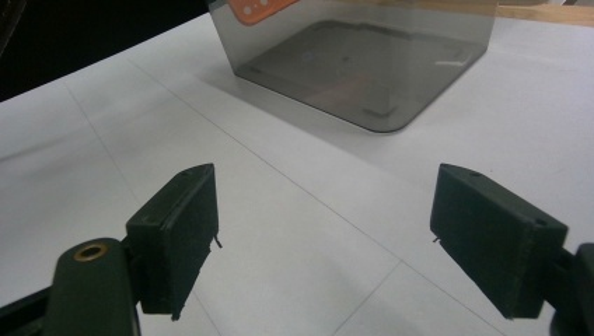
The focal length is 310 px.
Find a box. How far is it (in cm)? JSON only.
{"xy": [363, 58], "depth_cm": 19.8}
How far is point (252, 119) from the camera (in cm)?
28.1
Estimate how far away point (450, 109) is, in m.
0.236
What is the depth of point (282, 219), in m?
0.195
